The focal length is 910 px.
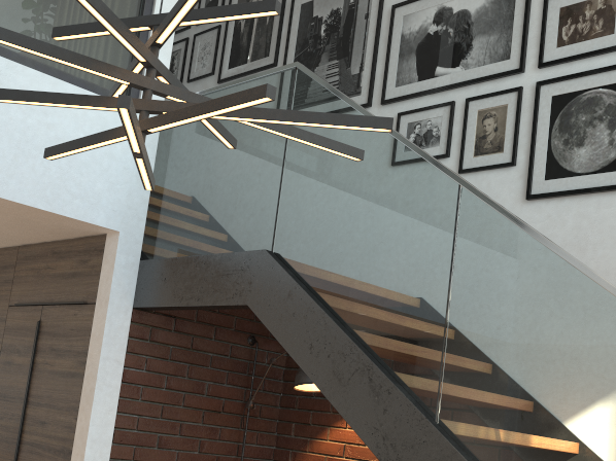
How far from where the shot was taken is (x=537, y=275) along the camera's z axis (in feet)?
10.8

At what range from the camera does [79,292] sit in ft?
16.8

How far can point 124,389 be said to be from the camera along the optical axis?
16.1 feet

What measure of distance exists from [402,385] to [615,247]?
1.43 meters

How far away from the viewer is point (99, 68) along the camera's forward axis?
1953 millimetres

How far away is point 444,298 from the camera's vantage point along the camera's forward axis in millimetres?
3561

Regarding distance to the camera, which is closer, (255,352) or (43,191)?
(43,191)

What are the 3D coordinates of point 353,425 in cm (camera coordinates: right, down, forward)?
(19, 79, 366)

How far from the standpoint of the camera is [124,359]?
194 inches

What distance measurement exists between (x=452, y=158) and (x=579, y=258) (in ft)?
3.36

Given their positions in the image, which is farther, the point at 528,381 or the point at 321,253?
the point at 321,253

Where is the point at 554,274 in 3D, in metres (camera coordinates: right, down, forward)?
(0.86, 0.16, 3.25)

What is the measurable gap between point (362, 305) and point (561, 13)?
210 cm

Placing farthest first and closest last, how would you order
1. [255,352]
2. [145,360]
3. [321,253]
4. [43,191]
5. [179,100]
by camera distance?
1. [255,352]
2. [145,360]
3. [43,191]
4. [321,253]
5. [179,100]

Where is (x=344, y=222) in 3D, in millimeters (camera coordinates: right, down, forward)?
(159, -32, 4048)

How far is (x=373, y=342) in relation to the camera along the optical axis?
12.3ft

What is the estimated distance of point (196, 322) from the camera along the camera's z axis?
209 inches

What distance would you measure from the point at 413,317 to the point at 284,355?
7.41ft

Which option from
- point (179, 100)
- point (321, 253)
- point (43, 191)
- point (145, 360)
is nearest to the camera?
point (179, 100)

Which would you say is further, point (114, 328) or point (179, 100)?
point (114, 328)

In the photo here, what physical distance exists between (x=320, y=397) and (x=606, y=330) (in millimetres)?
2683

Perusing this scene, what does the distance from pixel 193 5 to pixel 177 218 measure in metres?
3.20

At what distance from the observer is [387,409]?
3564 millimetres
